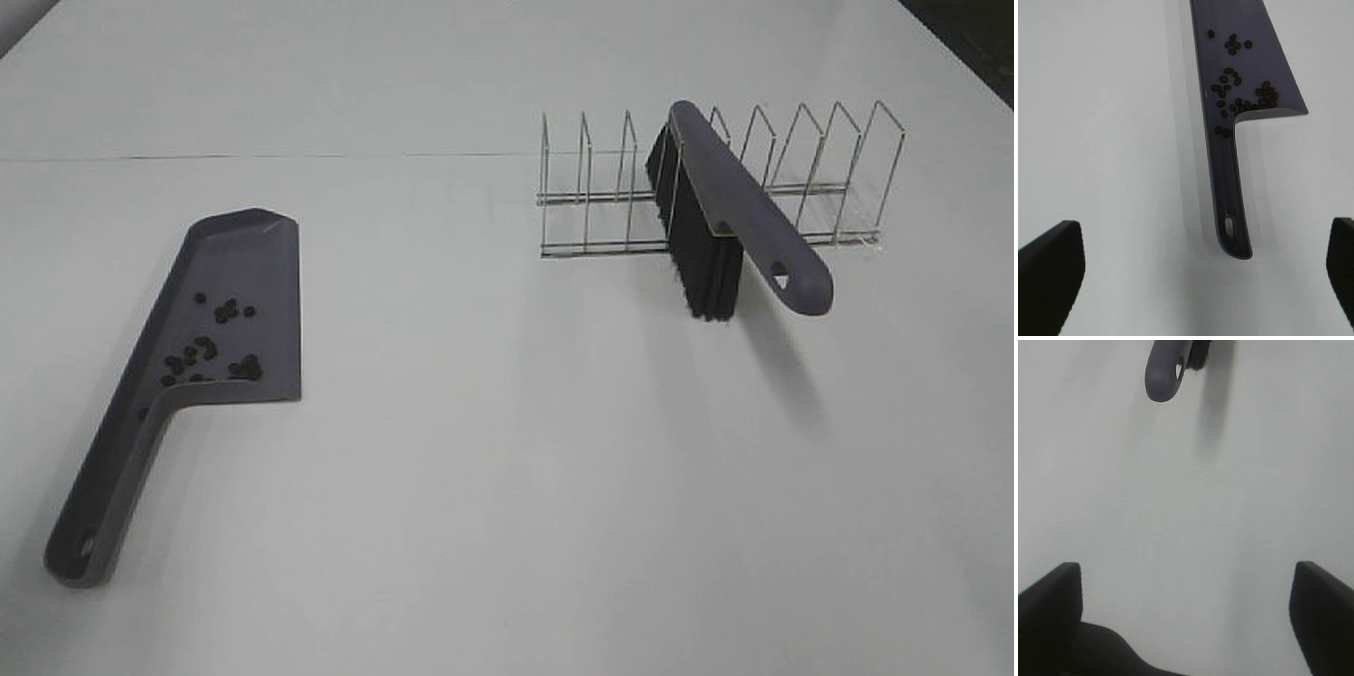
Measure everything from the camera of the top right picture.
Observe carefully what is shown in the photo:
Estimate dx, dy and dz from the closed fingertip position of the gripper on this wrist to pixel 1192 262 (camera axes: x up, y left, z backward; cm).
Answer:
(-6.2, 0.0, -20.7)

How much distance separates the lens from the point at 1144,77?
0.38 metres

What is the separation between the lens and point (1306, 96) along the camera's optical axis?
0.37m

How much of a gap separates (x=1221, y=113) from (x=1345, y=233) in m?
0.27

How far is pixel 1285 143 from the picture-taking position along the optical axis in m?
0.36

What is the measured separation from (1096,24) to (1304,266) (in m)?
0.34

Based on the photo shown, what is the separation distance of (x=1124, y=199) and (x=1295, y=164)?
0.18 meters

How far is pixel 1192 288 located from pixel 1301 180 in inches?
5.88

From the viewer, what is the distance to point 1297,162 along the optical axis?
353 mm

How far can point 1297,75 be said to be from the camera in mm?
379

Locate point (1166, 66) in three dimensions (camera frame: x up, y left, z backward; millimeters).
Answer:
(113, 22, -384)

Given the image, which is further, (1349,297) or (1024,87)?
(1024,87)

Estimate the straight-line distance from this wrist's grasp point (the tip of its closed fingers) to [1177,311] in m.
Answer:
0.22

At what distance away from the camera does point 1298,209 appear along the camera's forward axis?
0.34 meters

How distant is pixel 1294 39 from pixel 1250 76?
75mm

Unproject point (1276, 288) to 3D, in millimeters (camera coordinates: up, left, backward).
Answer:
(-110, -83, -320)

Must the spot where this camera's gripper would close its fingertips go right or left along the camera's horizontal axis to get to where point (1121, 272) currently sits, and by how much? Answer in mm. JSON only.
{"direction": "left", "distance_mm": 65}

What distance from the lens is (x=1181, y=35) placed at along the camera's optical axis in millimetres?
393

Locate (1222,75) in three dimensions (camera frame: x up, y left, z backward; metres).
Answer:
(0.102, -0.040, -0.374)

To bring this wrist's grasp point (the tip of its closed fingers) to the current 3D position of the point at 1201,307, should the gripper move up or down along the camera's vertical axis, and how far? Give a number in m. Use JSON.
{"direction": "down", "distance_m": 0.099}

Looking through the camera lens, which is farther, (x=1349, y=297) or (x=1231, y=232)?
(x=1231, y=232)

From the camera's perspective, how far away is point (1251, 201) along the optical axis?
341 millimetres

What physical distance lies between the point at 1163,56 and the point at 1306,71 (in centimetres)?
16.1

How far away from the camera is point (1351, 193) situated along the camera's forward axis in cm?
34.3
